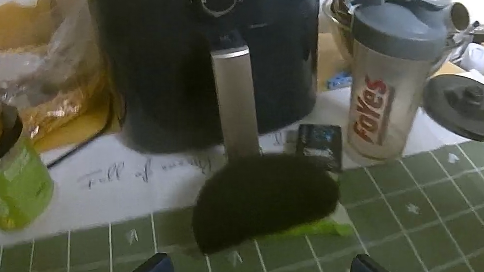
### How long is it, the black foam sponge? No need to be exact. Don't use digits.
one hundred seventeen millimetres

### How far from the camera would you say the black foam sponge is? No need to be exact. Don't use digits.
two hundred ninety-five millimetres

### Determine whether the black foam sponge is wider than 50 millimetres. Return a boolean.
true

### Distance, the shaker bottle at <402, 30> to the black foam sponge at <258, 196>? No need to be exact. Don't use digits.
one hundred eighty-two millimetres

